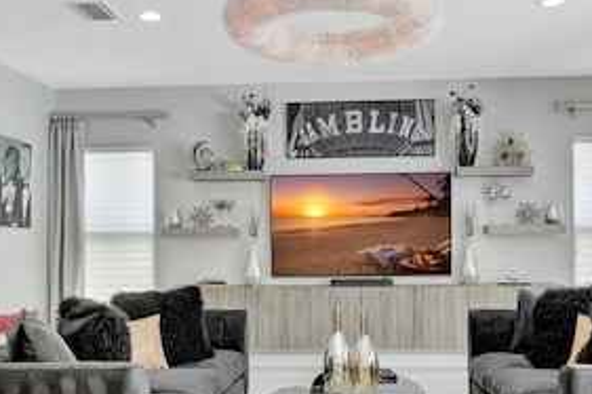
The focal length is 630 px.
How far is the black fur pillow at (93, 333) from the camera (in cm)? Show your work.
Edges: (56, 329), (129, 329)
Actual size ≈ 34.6 cm
Size in the image = 129 − 56 = 73 px
Depth = focal length × actual size ÷ size in the image = 630 × 34.6 ÷ 73 = 298.6 cm
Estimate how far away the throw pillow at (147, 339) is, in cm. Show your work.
Edges: (142, 318), (150, 370)
Actual size ≈ 31.3 cm
Size in the image = √((150 − 142)² + (370 − 318)²) = 53 px
Depth = focal length × actual size ÷ size in the image = 630 × 31.3 ÷ 53 = 372.1 cm
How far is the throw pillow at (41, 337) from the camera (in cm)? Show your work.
Edges: (9, 357), (76, 357)
Actual size ≈ 27.1 cm
Size in the image = 76 − 9 = 67 px
Depth = focal length × actual size ÷ size in the image = 630 × 27.1 ÷ 67 = 254.8 cm
